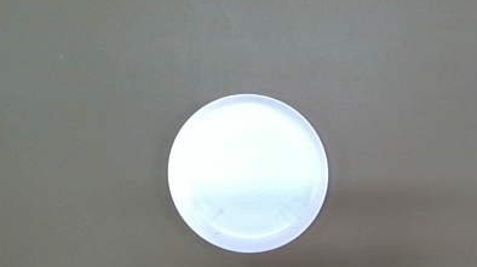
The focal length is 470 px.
Grasp planning: width of the small white plate? Reply in plain English.
Answer: That'd be about 18.6 cm.
the depth at the small white plate? Reply in plain English.
Answer: 55.2 cm, roughly.
